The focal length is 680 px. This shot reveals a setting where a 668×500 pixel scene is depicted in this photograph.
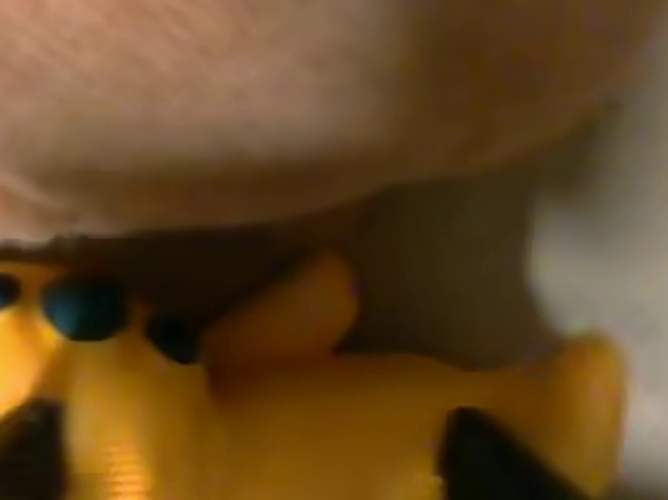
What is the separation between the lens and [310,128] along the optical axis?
0.241 ft

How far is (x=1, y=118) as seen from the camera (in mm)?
69

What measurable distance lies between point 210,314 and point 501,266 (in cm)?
6.0

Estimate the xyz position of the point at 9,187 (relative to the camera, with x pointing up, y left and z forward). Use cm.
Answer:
(0.8, 3.9, 7.7)

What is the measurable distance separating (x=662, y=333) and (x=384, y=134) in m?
0.094

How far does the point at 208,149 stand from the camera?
7.3 cm

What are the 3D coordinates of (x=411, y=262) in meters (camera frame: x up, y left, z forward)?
(-0.002, -0.015, 0.140)

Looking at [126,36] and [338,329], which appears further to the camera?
[338,329]

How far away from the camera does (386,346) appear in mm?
143

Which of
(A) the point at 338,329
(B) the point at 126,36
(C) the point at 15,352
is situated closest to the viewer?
(B) the point at 126,36

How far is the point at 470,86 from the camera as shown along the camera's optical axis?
0.078 metres

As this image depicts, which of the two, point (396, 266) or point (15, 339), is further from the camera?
point (396, 266)

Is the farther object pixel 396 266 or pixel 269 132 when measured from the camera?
pixel 396 266

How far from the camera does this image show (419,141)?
0.080m

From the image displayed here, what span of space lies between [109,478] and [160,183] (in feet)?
0.134

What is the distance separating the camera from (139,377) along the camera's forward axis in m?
0.094

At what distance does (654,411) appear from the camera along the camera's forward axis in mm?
147

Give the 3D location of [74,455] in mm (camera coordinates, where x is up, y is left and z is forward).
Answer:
(-27, 35, 89)

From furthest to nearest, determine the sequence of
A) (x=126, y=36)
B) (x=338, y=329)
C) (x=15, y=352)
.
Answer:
(x=338, y=329) → (x=15, y=352) → (x=126, y=36)

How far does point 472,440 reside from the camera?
3.58 inches

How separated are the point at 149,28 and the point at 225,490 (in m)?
0.066

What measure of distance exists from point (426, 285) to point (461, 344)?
0.014m
